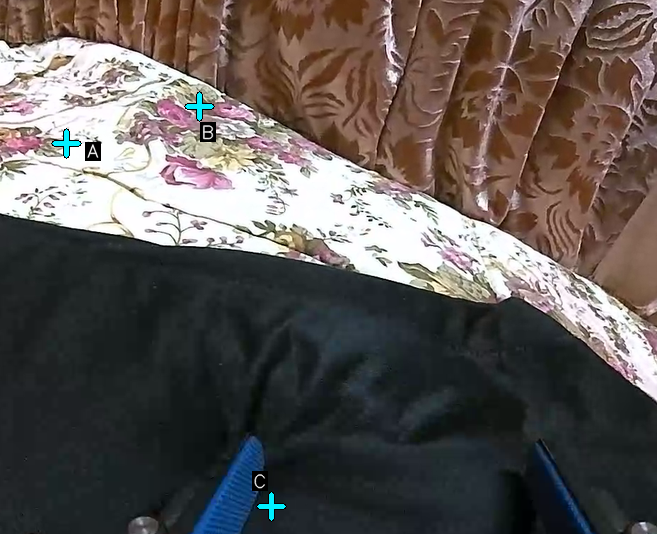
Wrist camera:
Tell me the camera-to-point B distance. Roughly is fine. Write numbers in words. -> Eighteen inches.
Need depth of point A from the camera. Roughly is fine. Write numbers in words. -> Eleven inches.
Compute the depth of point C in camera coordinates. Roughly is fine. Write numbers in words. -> Four inches.
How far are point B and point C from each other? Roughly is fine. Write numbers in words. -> Seventeen inches.
